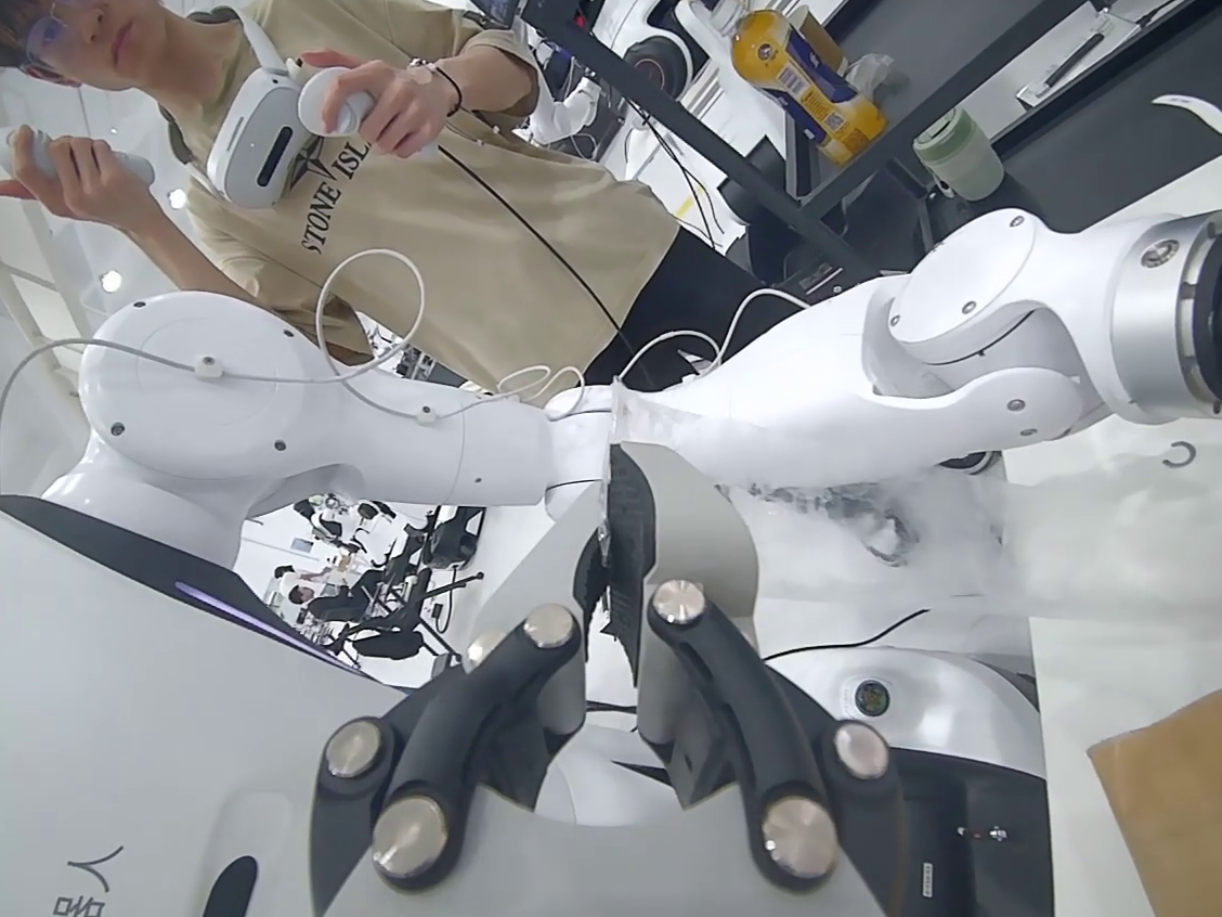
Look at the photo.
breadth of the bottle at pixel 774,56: 54 mm
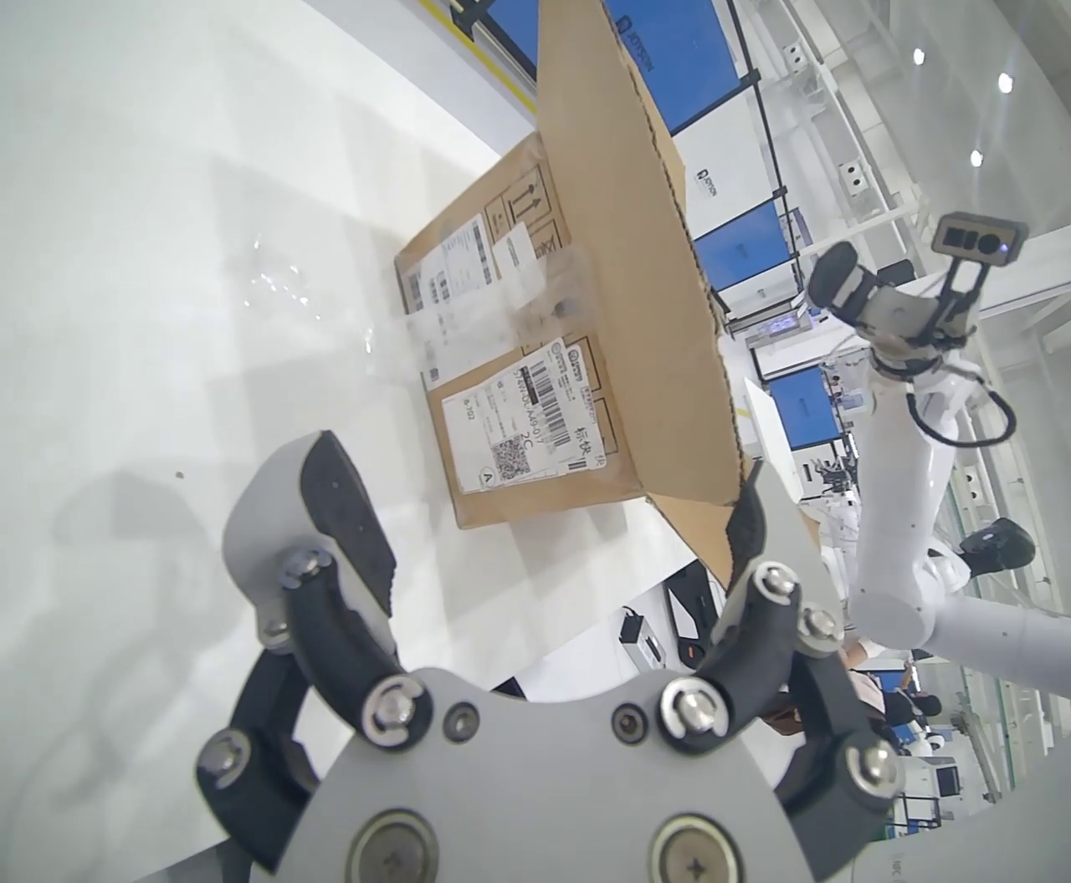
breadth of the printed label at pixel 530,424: 77 mm
